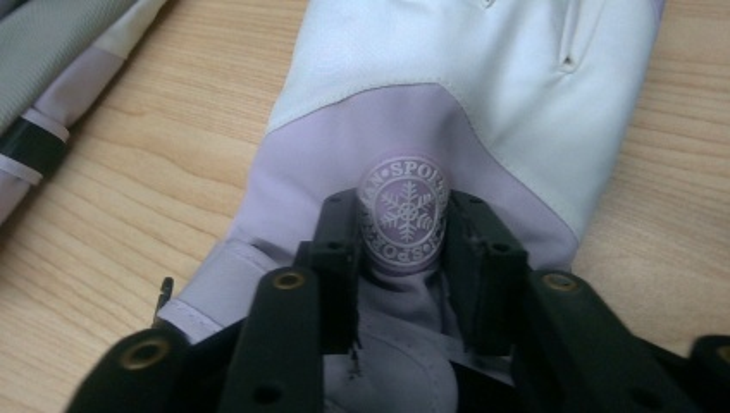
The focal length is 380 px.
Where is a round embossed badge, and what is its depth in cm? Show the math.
Location: (403, 186)
Edges: (400, 156), (411, 271)
Size in the image = √((411 − 400)² + (271 − 156)²) = 116 px
Physical size ≈ 2.7 cm
Depth = focal length × physical size / size in the image = 380 × 2.7 / 116 = 8.8 cm
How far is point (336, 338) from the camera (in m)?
0.070
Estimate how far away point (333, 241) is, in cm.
7.2
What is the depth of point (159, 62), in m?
0.177
